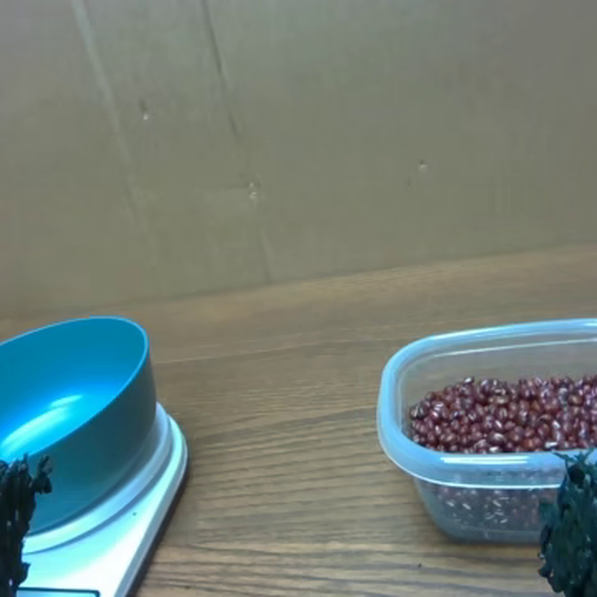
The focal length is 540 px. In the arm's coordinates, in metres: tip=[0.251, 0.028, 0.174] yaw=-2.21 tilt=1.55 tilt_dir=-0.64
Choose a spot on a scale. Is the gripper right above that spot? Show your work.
Scale: pixel (87, 556)
Going straight down, the gripper lands: below the picture
Offset right in the picture ≈ -0.158 m
Offset up in the picture ≈ 0.138 m
Picture right, in the arm's axes = (cos(yaw), sin(yaw)) = (cos(-2.21), sin(-2.21)) = (-0.597, -0.803)
Picture up, in the arm's axes = (-sin(yaw), cos(yaw)) = (0.803, -0.597)
Move = offset right × picture right + offset up × picture up = -0.158 × (-0.597, -0.803) + 0.138 × (0.803, -0.597) = (0.205, 0.044) m
Goal = tip + move = (0.251, 0.028) + (0.205, 0.044) = (0.456, 0.072) m
Length of the move = √(0.205² + 0.044²) = 0.210 m
Lined up (within 0.02 m)? 0.210 ≥ 0.02, so no
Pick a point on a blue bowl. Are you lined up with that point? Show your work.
Blue bowl: pixel (48, 397)
Going straight down, the gripper lands: below the picture
Offset right in the picture ≈ -0.223 m
Offset up in the picture ≈ 0.264 m
Picture right, in the arm's axes = (cos(yaw), sin(yaw)) = (cos(-2.21), sin(-2.21)) = (-0.597, -0.803)
Picture up, in the arm's axes = (-sin(yaw), cos(yaw)) = (0.803, -0.597)
Move = offset right × picture right + offset up × picture up = -0.223 × (-0.597, -0.803) + 0.264 × (0.803, -0.597) = (0.345, 0.021) m
Goal = tip + move = (0.251, 0.028) + (0.345, 0.021) = (0.596, 0.049) m
Length of the move = √(0.345² + 0.021²) = 0.346 m
Lined up (within 0.02 m)? 0.346 ≥ 0.02, so no
